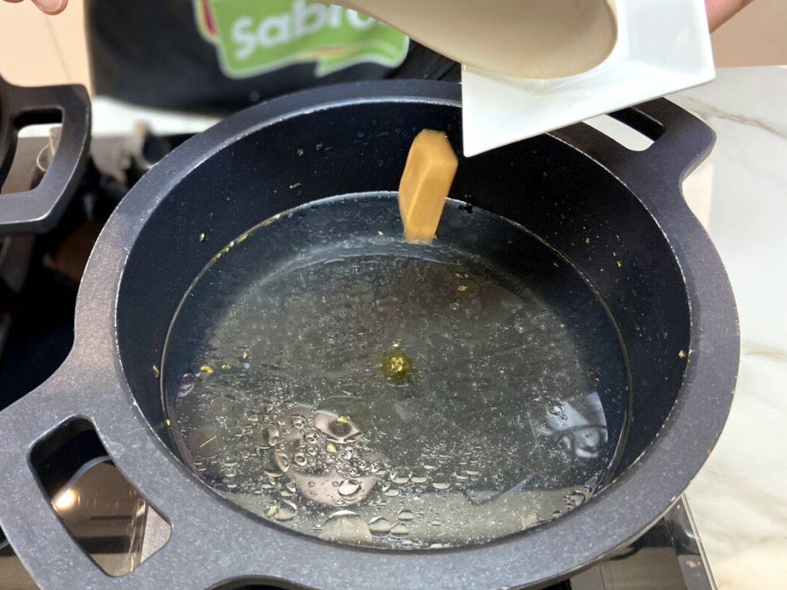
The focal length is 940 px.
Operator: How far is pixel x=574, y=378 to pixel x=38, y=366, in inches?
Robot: Approximately 11.3 in
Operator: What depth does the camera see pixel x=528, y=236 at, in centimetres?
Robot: Approximately 54.3 cm
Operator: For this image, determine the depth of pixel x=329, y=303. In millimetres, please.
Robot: Approximately 522 mm
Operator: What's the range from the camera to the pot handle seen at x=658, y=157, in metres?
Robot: Approximately 0.466 m
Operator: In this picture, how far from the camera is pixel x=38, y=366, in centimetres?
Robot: Approximately 51.6 cm
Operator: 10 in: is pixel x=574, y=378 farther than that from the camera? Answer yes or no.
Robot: Yes
